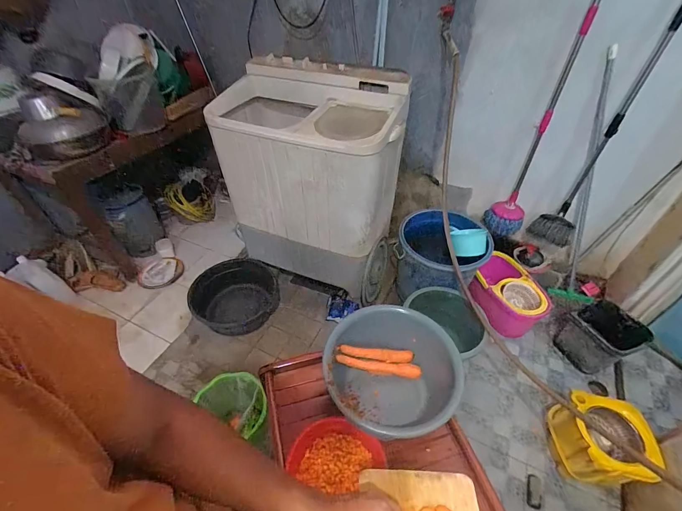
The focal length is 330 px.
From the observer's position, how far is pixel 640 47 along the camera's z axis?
1.230 m

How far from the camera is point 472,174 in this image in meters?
1.864

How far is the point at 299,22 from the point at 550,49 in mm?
1230

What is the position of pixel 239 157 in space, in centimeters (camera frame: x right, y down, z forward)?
(-40.4, -38.9, 129.4)

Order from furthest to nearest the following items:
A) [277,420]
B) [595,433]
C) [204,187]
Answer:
[204,187] → [595,433] → [277,420]

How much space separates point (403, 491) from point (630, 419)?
1090mm

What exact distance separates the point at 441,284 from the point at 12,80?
1.822m

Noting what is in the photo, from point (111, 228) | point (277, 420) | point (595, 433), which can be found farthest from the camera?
point (111, 228)

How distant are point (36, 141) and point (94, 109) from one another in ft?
0.796

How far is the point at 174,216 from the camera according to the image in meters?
2.077

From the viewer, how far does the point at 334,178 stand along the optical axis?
1224 mm

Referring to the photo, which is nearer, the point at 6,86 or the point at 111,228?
the point at 6,86

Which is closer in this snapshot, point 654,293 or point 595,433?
point 595,433

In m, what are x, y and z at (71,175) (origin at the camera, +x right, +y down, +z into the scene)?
(-1.162, -0.344, 1.407)

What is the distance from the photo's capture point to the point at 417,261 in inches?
61.20

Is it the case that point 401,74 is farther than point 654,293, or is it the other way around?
point 654,293

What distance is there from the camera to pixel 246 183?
1.395 m

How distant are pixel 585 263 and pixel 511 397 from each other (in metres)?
0.947

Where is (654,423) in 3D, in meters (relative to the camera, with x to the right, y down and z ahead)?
(1.297, 0.697, 1.348)

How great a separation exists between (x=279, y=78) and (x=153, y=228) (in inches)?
43.17

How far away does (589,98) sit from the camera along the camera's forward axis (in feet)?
4.574

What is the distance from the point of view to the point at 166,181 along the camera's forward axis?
6.911 ft

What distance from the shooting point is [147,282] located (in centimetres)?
174.1
